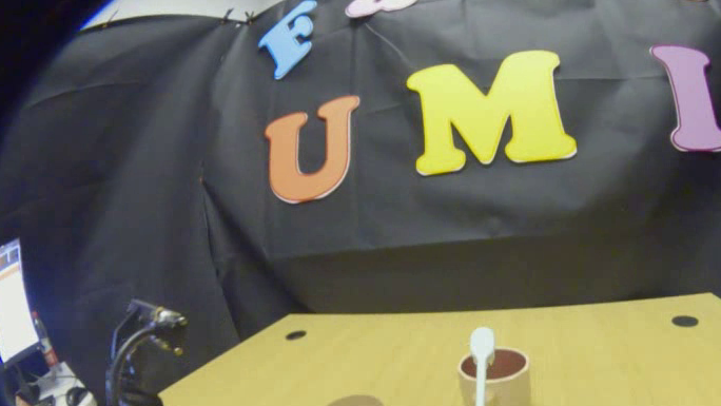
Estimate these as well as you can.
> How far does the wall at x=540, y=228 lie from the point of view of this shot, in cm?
approximately 59.3 cm
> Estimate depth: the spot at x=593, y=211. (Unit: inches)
approximately 21.2 in
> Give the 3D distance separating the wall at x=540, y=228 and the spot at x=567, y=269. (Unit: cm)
approximately 11.3 cm
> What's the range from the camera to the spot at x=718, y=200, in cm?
approximately 39.1 cm
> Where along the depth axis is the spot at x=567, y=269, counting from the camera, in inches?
approximately 22.3 in
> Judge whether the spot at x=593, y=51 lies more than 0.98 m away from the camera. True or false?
false
